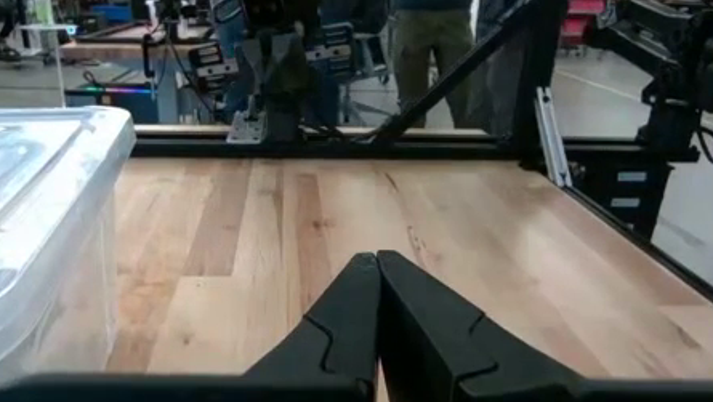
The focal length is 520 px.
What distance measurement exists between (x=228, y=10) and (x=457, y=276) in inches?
15.48

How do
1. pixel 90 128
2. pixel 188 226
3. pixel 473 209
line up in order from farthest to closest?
pixel 473 209 > pixel 188 226 > pixel 90 128

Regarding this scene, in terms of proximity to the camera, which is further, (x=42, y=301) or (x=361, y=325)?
(x=42, y=301)

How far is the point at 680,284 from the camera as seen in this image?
0.482m

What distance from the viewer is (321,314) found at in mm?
75

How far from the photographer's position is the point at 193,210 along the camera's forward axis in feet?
1.835

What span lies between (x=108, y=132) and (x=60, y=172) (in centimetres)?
5.6

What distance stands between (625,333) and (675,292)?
96mm

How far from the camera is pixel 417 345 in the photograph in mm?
77

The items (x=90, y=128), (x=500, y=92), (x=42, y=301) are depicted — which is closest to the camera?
(x=42, y=301)

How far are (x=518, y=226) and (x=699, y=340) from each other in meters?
0.199

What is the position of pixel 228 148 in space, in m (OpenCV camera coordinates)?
(-0.182, -0.075, 0.724)

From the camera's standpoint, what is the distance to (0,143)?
0.933ft

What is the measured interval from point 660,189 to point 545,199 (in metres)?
0.325

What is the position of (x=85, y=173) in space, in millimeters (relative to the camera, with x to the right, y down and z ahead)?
(-132, -13, 244)

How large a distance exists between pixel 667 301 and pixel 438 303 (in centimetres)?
45.5

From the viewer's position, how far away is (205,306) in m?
0.404

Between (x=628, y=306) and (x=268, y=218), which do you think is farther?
(x=268, y=218)

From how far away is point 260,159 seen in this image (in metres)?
0.730

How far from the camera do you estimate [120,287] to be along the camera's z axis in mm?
421

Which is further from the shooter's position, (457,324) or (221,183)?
(221,183)

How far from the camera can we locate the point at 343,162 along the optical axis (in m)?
0.735

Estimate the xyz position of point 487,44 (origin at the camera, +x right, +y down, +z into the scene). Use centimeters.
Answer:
(18.0, -21.7, 71.9)
